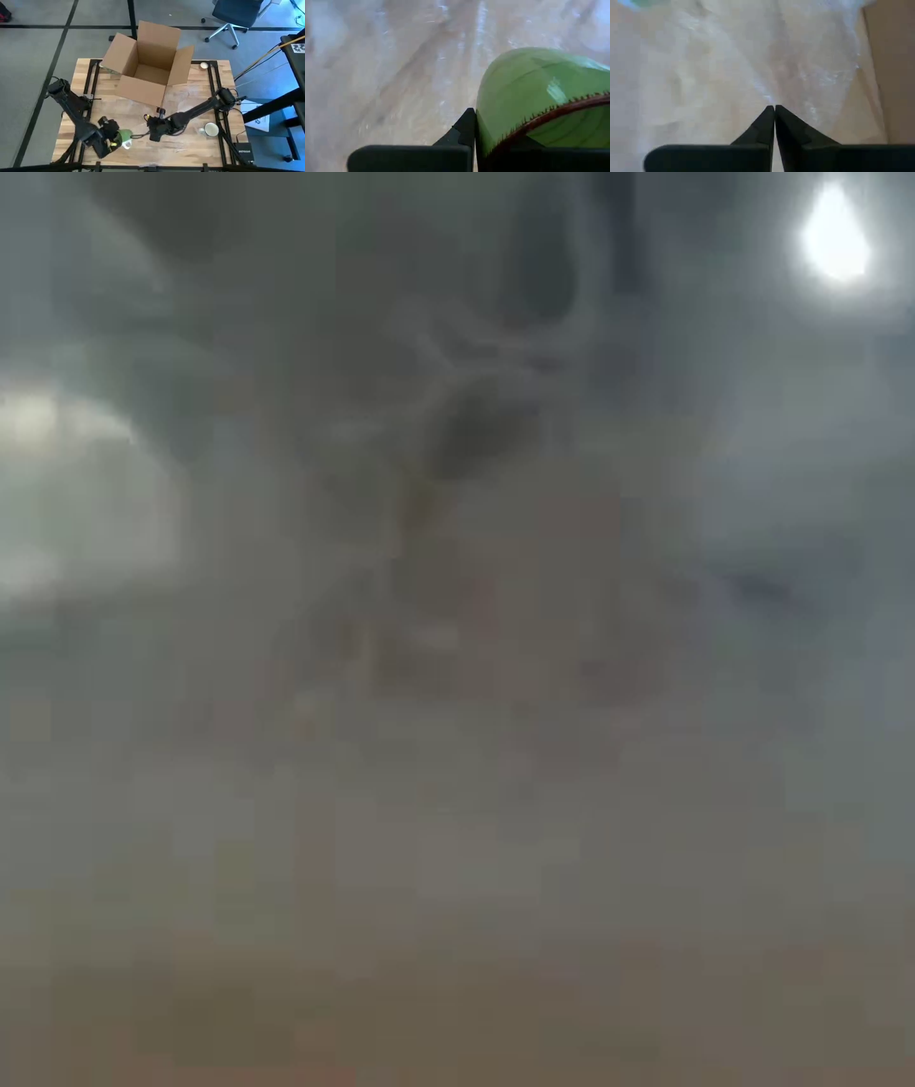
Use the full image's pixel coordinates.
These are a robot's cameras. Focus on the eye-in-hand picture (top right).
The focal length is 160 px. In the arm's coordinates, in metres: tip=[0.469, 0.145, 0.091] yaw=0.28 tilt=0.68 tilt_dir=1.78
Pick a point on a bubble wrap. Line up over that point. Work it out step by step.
Bubble wrap: pixel (767, 62)
Spot straight below the gripper: (766, 125)
Error right in the image ≈ 0.002 m
Error up in the image ≈ 0.092 m
Image right, in the arm's axes = (cos(yaw), sin(yaw)) = (cos(0.28), sin(0.28)) = (0.961, 0.276)
Image up, in the arm's axes = (-sin(yaw), cos(yaw)) = (-0.276, 0.961)
Move = error right * image right + error up * image up = 0.002 * (0.961, 0.276) + 0.092 * (-0.276, 0.961) = (-0.023, 0.089) m
New position = tip + move = (0.469, 0.145) + (-0.023, 0.089) = (0.446, 0.234) m
Distance to move = sqrt((-0.023)^2 + 0.089^2) = 0.092 m
Lined up to begin with (within 0.02 m)? 0.092 >= 0.02, so no
